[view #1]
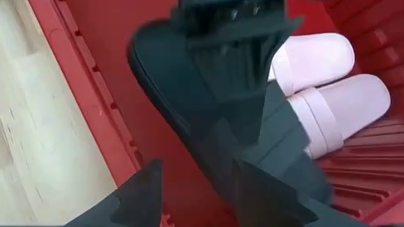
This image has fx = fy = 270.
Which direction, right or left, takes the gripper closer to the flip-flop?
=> right
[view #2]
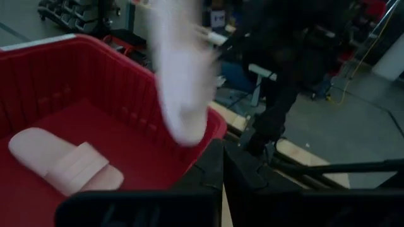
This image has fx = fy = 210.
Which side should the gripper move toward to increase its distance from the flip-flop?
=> right
